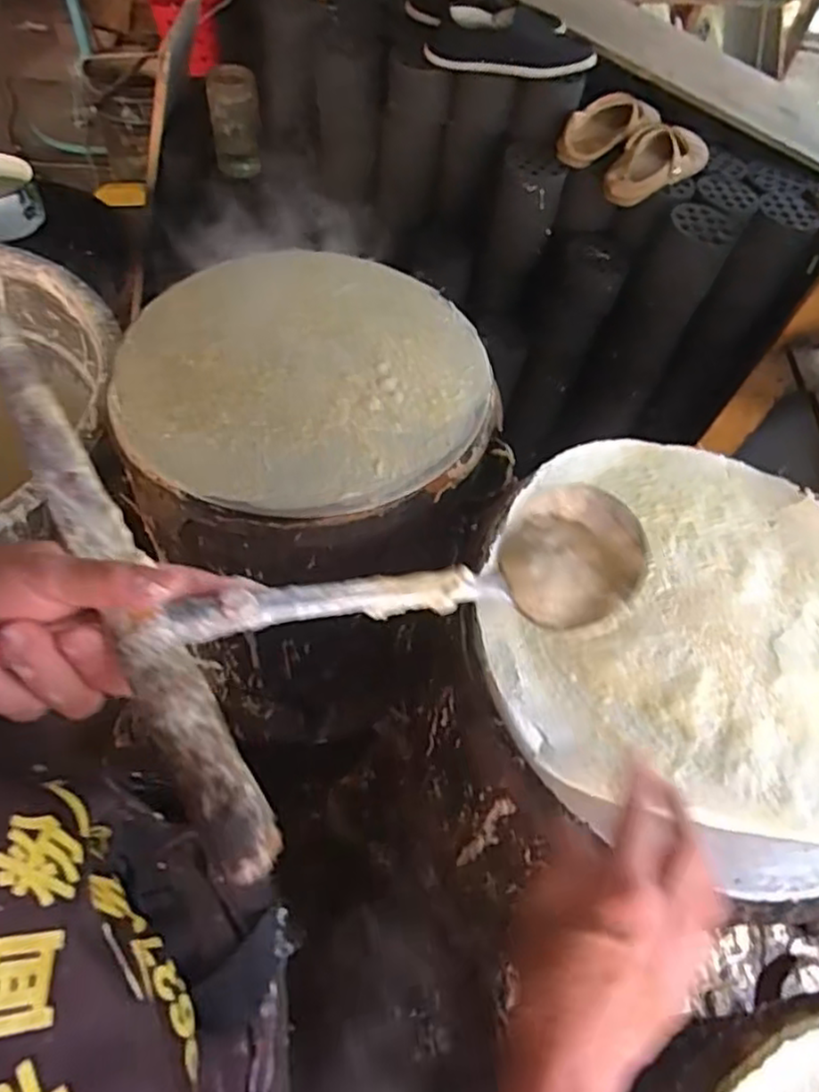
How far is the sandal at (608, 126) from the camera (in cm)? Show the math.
Opposite edges: (557, 158), (647, 104)
Physical size ≈ 16.5 cm
Size in the image = √((647 − 557)² + (158 − 104)²) = 105 px
Focal length ≈ 700 px
Depth = focal length × physical size ÷ size in the image = 700 × 16.5 ÷ 105 = 110.0 cm
